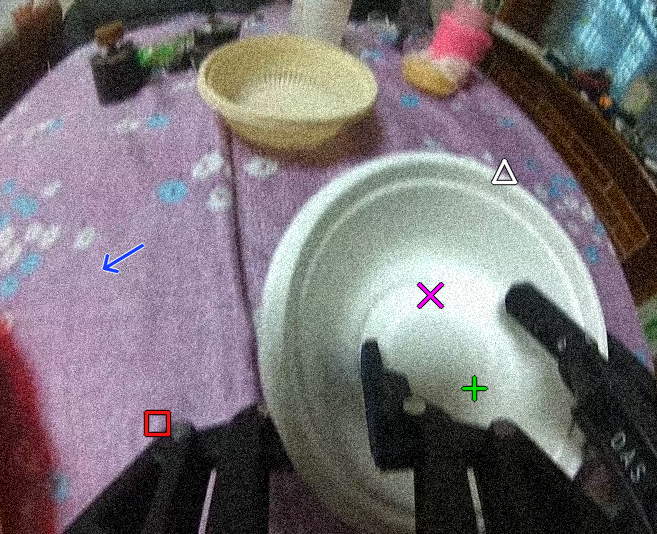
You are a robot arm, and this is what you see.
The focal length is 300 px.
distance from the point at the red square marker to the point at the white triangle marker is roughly 37.0 centimeters
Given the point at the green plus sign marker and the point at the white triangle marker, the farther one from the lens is the point at the white triangle marker.
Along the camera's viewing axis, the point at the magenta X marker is 14.5 centimeters out.
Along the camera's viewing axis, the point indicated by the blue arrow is 14.1 centimeters out.
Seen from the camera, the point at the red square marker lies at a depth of 10.9 centimeters.
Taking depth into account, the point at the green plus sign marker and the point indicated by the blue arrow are 22.0 centimeters apart.
